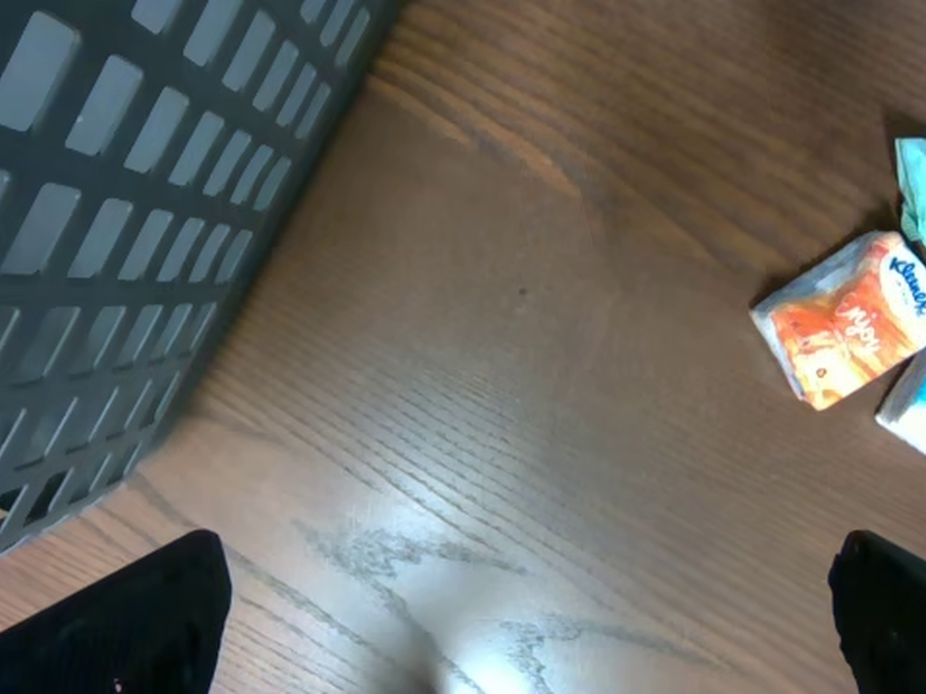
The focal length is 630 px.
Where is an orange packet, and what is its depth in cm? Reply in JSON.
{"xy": [855, 317], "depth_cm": 27.2}
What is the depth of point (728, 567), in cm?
31.2
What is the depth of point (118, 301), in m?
0.208
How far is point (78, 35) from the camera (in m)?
0.139
